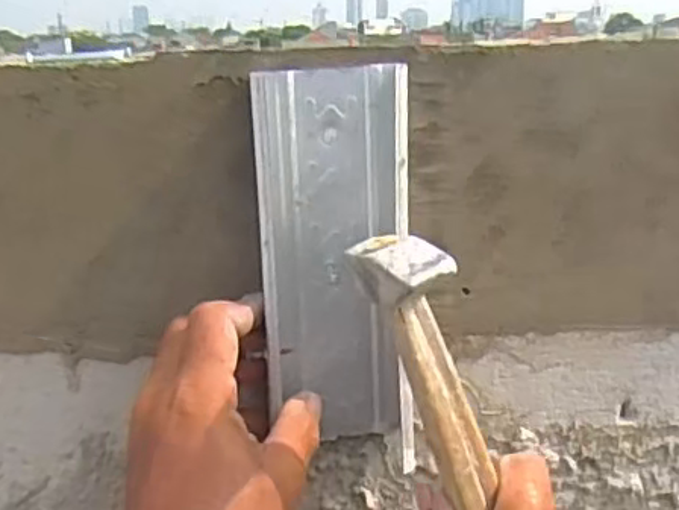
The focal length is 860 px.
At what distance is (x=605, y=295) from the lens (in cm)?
46.6

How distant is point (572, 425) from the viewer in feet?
1.581

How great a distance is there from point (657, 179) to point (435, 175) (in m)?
0.118

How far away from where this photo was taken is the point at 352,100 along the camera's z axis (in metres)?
0.437

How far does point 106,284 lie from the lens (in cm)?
45.9

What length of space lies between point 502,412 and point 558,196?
12.5 centimetres

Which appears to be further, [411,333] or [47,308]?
[47,308]

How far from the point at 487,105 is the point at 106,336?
23.6 centimetres

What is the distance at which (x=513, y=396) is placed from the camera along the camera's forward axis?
0.477 metres

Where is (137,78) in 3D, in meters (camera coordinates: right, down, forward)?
(-0.102, -0.089, 0.436)

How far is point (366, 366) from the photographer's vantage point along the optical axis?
46.8 centimetres

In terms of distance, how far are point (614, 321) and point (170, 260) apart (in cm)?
24.3

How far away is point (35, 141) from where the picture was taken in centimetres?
44.5

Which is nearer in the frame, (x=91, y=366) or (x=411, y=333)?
(x=411, y=333)

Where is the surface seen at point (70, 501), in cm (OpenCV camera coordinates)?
(-15.1, 13.9, 48.9)

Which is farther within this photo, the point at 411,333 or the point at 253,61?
the point at 253,61

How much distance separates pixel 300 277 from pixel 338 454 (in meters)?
0.104

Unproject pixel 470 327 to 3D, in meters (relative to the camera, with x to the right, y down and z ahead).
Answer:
(0.072, 0.039, 0.466)

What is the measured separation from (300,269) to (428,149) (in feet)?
0.301

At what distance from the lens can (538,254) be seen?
46.0 centimetres

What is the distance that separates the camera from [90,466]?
48.3cm
